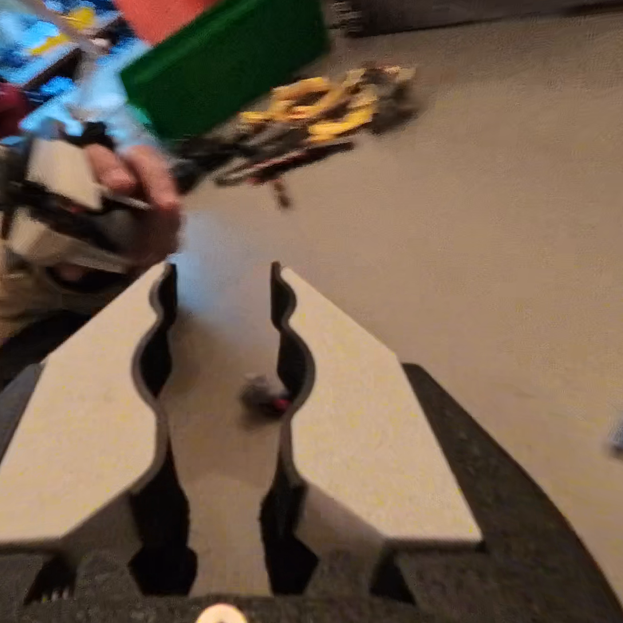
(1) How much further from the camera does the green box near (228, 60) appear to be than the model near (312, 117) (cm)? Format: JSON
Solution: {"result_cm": 11.1}
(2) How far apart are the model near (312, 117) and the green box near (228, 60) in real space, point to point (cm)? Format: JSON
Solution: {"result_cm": 20.2}
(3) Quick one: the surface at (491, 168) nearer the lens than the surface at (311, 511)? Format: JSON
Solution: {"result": false}
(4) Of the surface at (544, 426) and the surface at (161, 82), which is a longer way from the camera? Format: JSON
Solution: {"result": "surface at (161, 82)"}
